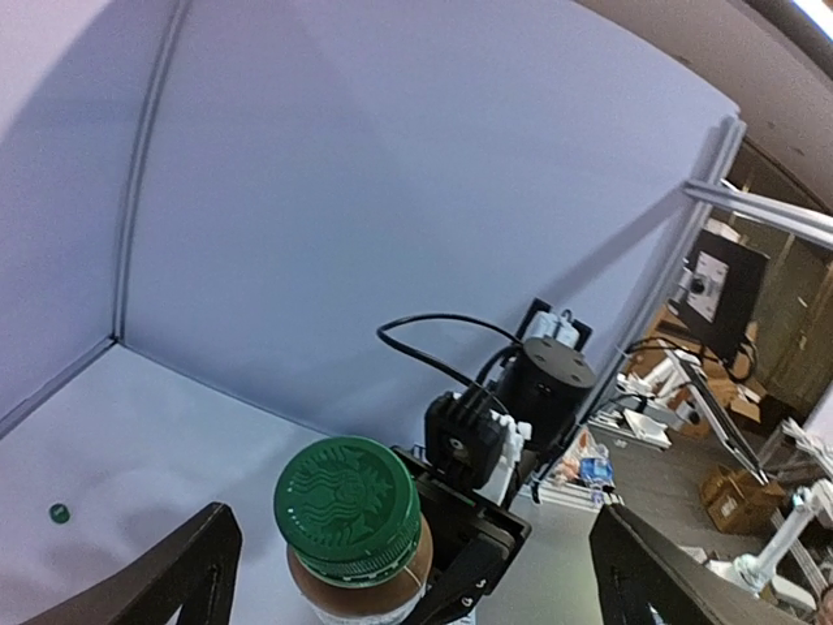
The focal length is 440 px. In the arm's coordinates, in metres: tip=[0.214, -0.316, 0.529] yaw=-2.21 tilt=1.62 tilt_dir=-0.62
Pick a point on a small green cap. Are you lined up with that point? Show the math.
Small green cap: at (348, 517)
Where the gripper would land if lowered vertically: (388, 570)
Gap right in the picture ≈ -0.013 m
Gap up in the picture ≈ 0.010 m
Picture right, in the arm's axes = (cos(yaw), sin(yaw)) = (cos(-2.21), sin(-2.21)) = (-0.597, -0.803)
Picture up, in the arm's axes = (-sin(yaw), cos(yaw)) = (0.803, -0.597)
Move = gap right × picture right + gap up × picture up = -0.013 × (-0.597, -0.803) + 0.010 × (0.803, -0.597) = (0.016, 0.004) m
New position = tip + move = (0.214, -0.316) + (0.016, 0.004) = (0.230, -0.312) m
Length of the move = √(0.016² + 0.004²) = 0.016 m
Lined up (within 0.02 m)? 0.016 < 0.02, so yes
